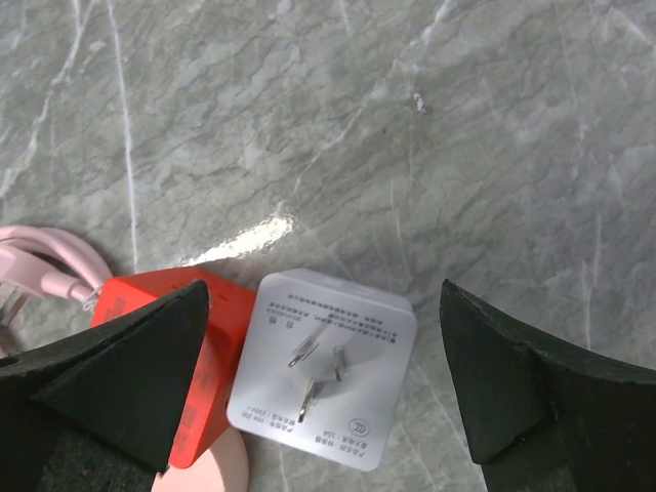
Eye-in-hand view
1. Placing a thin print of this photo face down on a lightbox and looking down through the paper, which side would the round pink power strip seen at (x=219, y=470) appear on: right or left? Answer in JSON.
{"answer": "right"}
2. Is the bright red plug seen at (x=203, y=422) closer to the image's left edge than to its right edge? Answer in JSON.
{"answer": "yes"}
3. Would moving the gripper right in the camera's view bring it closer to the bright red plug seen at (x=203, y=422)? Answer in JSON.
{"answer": "no"}
